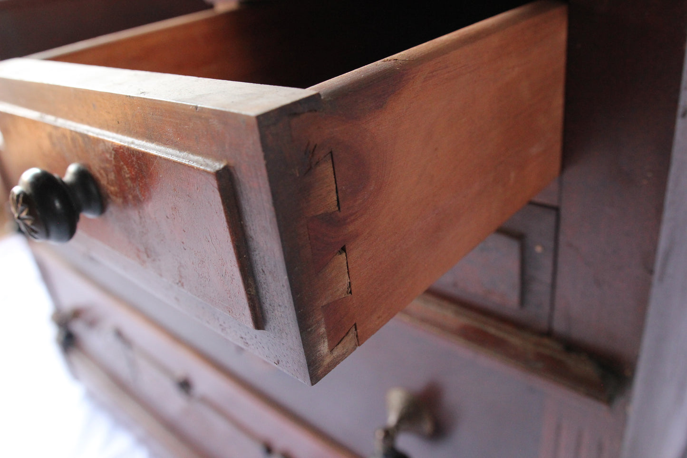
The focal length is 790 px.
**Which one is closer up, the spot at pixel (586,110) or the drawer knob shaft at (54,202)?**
The drawer knob shaft at (54,202)

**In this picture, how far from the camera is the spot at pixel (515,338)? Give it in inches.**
18.3 inches

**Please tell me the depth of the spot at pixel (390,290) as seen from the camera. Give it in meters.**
0.320 meters

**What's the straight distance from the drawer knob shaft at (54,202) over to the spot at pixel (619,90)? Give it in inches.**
10.6 inches

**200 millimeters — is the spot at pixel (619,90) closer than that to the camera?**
No

